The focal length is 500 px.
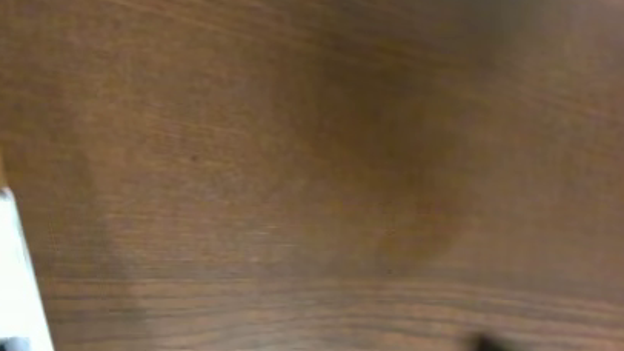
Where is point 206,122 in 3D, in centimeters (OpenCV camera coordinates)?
(-5.7, -2.8, 26.4)

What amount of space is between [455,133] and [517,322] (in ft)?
0.47

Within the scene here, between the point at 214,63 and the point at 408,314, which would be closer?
the point at 214,63

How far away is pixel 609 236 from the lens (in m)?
0.43

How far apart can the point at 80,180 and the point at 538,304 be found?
330 millimetres

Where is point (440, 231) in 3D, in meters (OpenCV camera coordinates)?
(0.083, 0.037, 0.342)

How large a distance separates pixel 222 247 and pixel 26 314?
0.11 meters

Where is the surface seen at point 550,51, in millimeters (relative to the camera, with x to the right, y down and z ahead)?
(178, -93, 404)

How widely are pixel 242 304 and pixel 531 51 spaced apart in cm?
28.4

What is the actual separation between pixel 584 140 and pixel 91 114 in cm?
36.9

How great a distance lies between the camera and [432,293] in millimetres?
337

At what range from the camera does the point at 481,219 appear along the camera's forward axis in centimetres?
36.1

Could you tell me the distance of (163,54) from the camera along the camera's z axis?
0.832 feet

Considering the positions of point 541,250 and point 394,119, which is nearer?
point 394,119

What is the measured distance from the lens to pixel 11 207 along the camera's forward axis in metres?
0.18

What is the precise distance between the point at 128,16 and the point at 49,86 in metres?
0.05

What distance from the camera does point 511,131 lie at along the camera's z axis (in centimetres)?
37.9

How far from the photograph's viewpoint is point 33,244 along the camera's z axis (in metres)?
0.22

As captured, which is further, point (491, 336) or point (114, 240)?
point (491, 336)

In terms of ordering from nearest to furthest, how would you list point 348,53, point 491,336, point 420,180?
point 348,53
point 420,180
point 491,336

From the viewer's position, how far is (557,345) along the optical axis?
39.4cm

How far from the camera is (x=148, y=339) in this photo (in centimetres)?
24.3

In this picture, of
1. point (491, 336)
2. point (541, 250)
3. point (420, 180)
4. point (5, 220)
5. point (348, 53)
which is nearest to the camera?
point (5, 220)
